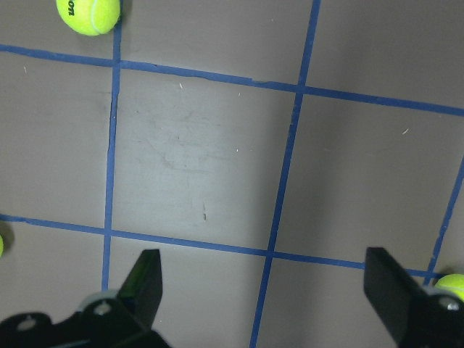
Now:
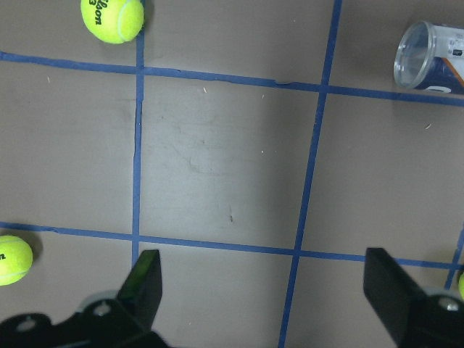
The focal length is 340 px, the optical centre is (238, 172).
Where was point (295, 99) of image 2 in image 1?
[271, 99]
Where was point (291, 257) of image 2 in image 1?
[263, 257]
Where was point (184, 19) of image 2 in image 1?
[162, 14]
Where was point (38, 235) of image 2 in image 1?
[9, 225]
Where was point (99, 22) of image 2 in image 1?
[72, 13]
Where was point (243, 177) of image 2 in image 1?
[217, 176]
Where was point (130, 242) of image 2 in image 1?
[102, 236]
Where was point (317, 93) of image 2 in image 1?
[293, 94]
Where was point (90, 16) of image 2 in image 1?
[63, 6]
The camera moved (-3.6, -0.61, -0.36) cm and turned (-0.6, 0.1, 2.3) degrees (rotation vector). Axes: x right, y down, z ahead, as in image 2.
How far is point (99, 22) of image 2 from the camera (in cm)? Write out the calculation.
In image 1: (72, 13)
Lens distortion: small
With the camera's turn undone = (72, 13) rotated by (0.6, -0.1, -2.3) degrees = (64, 15)
Shift in x = 64 - 99 = -35 px
Pixels from centre = 64 - 238 = -174 px
Depth = (focal length · move right - pixels from centre · move ahead) / shift = (340 · (-3.6) - (-174) · (-0.36)) / (-35) = (-1224 - 62.64) / (-35) = -1286.64 / (-35) = 36.8 cm
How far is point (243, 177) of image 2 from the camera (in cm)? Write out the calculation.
In image 1: (217, 176)
Lens distortion: small
With the camera's turn undone = (217, 176) rotated by (0.6, -0.1, -2.3) degrees = (217, 173)
Shift in x = 217 - 243 = -26 px
Pixels from centre = 217 - 238 = -21 px
Depth = (focal length · move right - pixels from centre · move ahead) / shift = (340 · (-3.6) - (-21) · (-0.36)) / (-26) = (-1224 - 7.56) / (-26) = -1231.56 / (-26) = 47.4 cm
